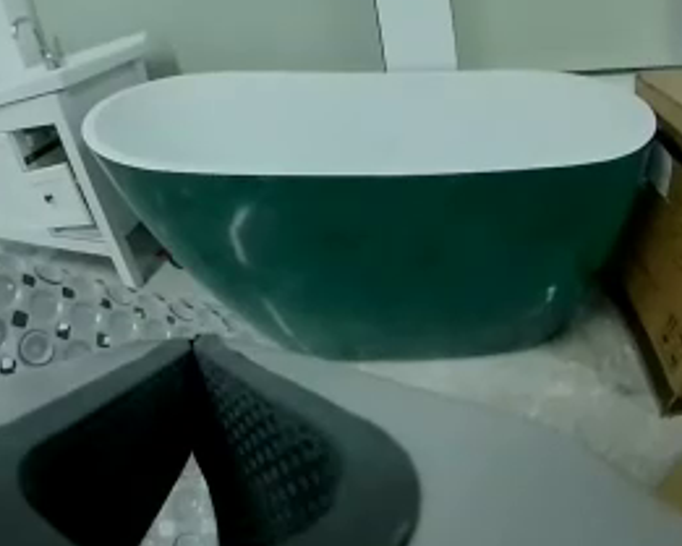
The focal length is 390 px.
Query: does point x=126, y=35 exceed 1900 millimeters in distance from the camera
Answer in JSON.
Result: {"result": false}
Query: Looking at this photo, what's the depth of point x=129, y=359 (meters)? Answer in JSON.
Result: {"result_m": 0.095}
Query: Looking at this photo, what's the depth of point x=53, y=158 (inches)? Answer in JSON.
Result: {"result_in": 38.9}
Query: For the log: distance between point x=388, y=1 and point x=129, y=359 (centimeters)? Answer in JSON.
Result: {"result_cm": 114.8}
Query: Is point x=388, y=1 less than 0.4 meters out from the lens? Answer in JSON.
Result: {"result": false}
